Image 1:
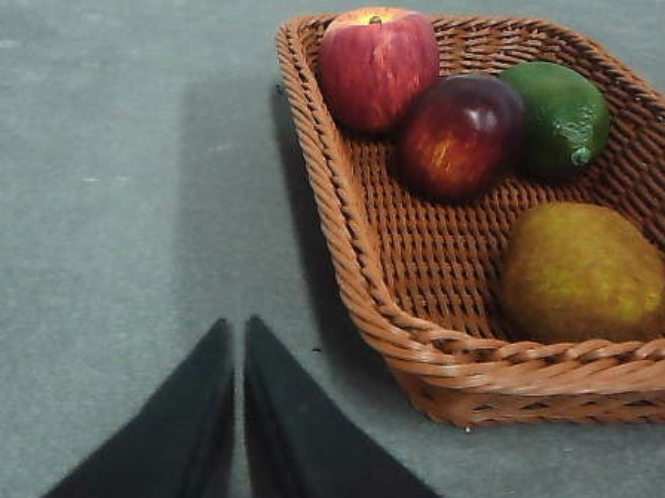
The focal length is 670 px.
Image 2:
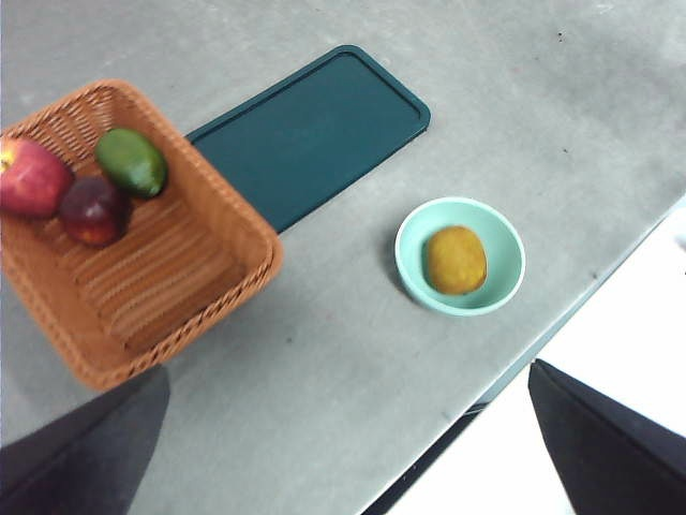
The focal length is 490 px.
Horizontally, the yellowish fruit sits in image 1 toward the right.
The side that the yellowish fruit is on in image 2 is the right.
